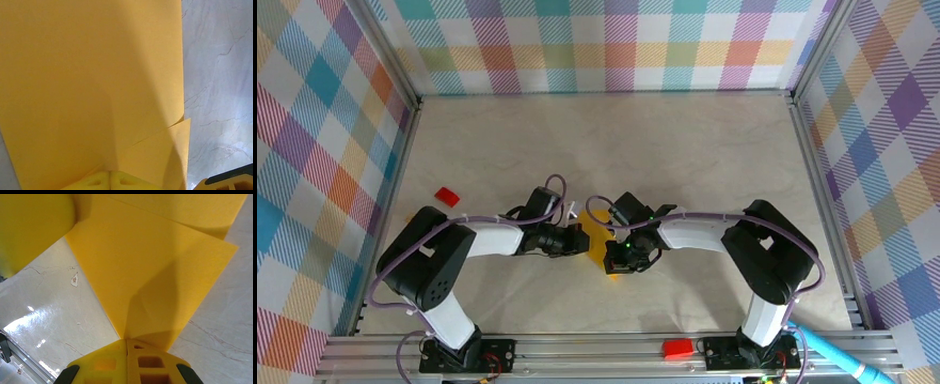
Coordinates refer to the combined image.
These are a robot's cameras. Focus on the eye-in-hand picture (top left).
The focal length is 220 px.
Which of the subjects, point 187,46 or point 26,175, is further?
point 187,46

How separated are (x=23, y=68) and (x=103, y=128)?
40 millimetres

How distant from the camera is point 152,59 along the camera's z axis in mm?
107

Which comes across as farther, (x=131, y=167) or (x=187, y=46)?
(x=187, y=46)

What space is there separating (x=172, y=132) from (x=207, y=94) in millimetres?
48

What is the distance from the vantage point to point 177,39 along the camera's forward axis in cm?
12.1

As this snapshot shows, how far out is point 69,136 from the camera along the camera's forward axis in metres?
0.077

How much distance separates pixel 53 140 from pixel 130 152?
4.3 cm

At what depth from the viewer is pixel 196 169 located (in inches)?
6.31

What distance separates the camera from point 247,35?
20.4 centimetres

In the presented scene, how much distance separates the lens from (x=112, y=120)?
92mm

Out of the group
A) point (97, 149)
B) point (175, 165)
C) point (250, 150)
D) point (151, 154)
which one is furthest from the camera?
point (250, 150)

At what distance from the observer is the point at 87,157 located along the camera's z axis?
0.084 m

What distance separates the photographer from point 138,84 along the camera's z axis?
3.99 inches

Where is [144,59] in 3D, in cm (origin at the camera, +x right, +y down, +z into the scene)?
(0.8, -1.7, 10.3)

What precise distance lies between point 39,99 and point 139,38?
5.3 centimetres

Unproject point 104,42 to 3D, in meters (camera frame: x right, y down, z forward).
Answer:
(-0.009, -0.021, 0.084)

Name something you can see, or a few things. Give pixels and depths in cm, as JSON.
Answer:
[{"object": "pale marbled tabletop", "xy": [232, 51], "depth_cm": 18.1}]
